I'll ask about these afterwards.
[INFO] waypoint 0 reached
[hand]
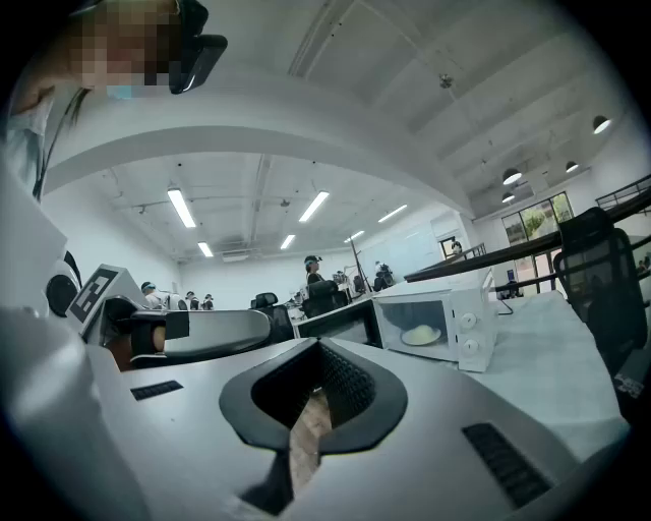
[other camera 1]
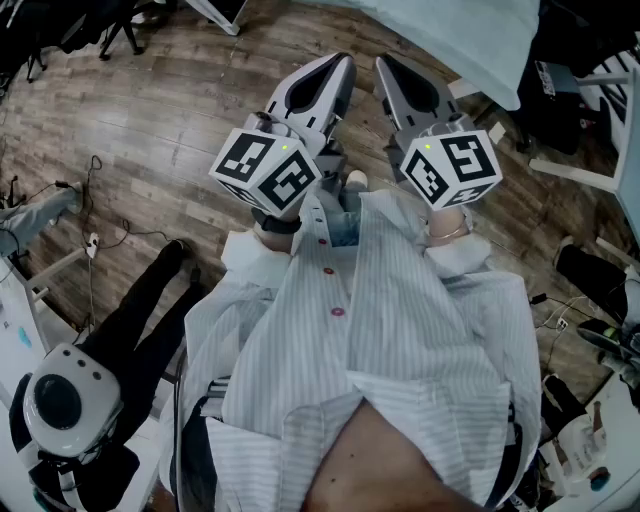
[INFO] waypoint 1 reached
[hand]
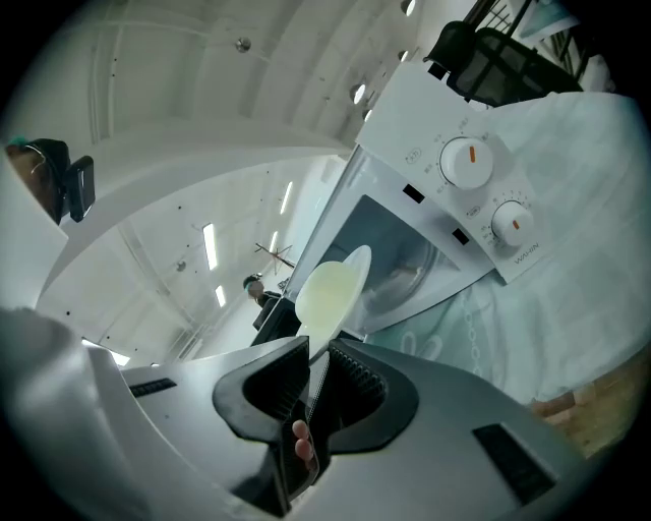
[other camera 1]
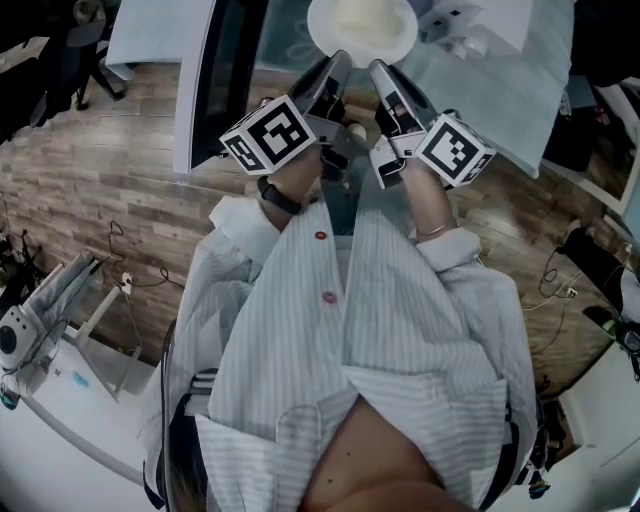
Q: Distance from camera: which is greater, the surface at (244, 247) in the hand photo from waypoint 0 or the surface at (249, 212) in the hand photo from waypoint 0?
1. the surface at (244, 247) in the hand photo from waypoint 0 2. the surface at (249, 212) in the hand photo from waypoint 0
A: 1. the surface at (244, 247) in the hand photo from waypoint 0
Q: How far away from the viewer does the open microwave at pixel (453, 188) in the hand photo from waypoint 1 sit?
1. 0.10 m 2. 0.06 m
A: 1. 0.10 m
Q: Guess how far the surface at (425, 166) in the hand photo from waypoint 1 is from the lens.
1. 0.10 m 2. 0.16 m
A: 1. 0.10 m
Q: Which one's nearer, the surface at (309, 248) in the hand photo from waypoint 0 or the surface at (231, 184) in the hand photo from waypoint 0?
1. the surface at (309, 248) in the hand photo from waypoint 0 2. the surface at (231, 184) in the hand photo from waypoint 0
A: 2. the surface at (231, 184) in the hand photo from waypoint 0
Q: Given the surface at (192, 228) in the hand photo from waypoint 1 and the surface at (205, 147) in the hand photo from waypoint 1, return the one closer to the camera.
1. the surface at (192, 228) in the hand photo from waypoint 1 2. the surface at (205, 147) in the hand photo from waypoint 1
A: 2. the surface at (205, 147) in the hand photo from waypoint 1
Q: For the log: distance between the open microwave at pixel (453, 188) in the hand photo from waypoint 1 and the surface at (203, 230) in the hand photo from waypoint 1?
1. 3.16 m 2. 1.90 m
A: 1. 3.16 m
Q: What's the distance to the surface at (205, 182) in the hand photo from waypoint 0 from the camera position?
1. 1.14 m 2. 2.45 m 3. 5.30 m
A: 2. 2.45 m
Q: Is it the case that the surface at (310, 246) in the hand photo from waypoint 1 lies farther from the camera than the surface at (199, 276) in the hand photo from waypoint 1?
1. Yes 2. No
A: 2. No
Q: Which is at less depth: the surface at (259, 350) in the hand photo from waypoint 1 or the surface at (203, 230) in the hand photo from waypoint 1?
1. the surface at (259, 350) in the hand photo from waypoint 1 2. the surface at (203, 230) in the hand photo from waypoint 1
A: 1. the surface at (259, 350) in the hand photo from waypoint 1
